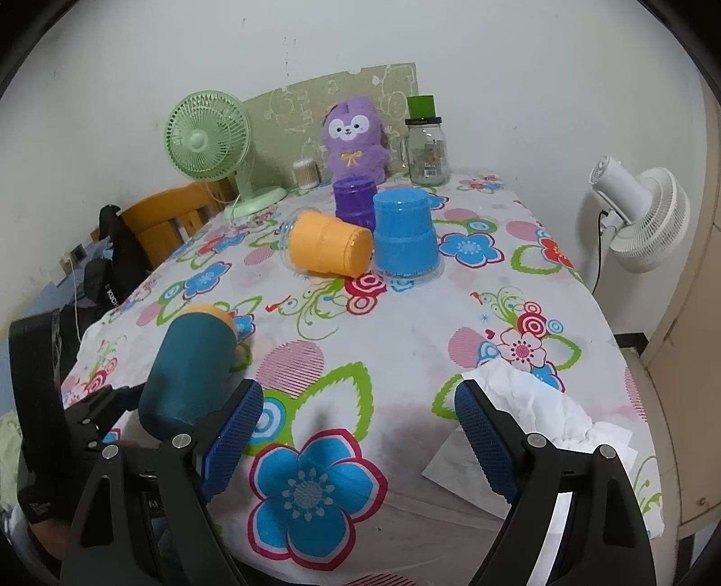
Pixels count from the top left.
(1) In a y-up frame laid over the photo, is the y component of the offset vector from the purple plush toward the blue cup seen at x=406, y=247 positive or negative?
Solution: negative
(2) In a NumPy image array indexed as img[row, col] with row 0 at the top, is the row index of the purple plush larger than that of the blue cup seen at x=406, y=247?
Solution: no
